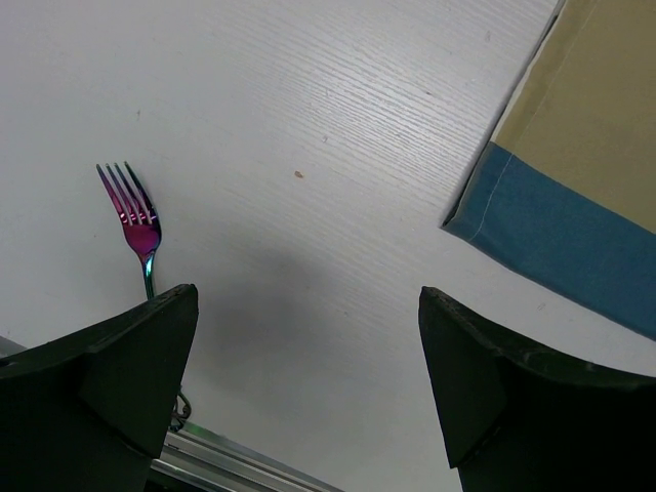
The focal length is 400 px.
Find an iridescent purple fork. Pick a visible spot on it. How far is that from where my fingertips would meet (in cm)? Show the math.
Where the fingertips would meet: pixel (305, 295), depth ≈ 14.9 cm
Iridescent purple fork: pixel (137, 214), depth ≈ 28.0 cm
Forward = object depth - fingertip depth = 28.0 - 14.9 = 13.1 cm
Right of the fingertips ≈ -12.2 cm
Down from the fingertips ≈ -4.1 cm
Total distance = √(forward² + right² + down²) = √(13.1² + (-12.2)² + (-4.1)²) = 18.4 cm
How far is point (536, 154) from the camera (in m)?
0.270
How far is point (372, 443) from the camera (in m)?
0.313
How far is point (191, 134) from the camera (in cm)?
27.3
